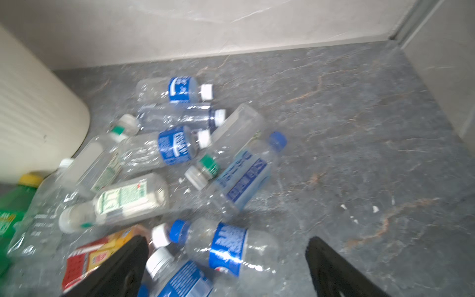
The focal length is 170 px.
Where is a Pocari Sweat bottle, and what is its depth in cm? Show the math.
Location: (160, 90)
Edges: (135, 90), (212, 89)
Span in pixels = sqrt((212 - 135)^2 + (90 - 89)^2) = 77 px
Physical span ≈ 16.1 cm
Distance from the camera = focal length * physical span / span in pixels = 170 * 16.1 / 77 = 35.5 cm
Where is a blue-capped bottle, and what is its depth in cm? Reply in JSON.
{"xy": [240, 252], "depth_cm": 21.0}
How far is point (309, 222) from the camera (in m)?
0.268
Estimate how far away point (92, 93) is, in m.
0.449
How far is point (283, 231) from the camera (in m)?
0.267
